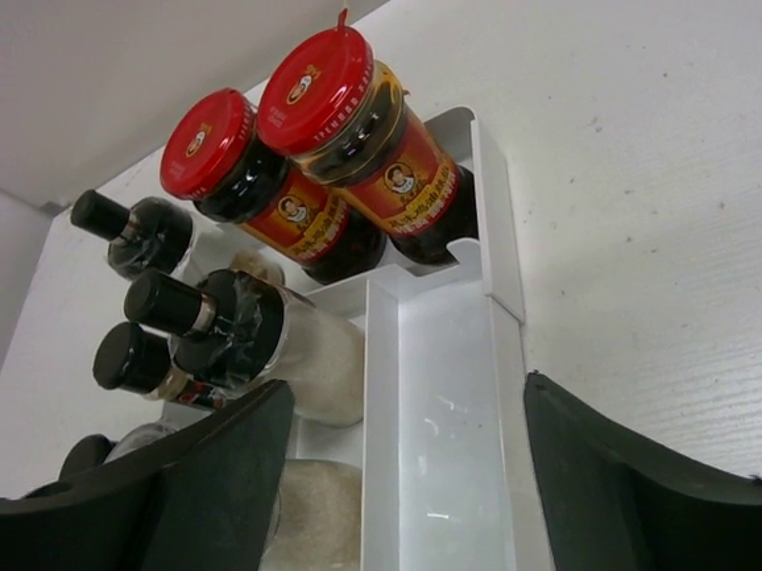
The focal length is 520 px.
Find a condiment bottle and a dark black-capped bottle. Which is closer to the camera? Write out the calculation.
Condiment bottle: at (335, 112), depth ~ 21.9 cm
Dark black-capped bottle: at (156, 236), depth ~ 32.7 cm
Comparison: 21.9 < 32.7
Closer: condiment bottle
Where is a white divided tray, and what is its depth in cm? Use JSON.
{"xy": [455, 543], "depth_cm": 26.0}
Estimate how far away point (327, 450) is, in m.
0.32
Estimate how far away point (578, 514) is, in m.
0.10
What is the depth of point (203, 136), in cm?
27.3
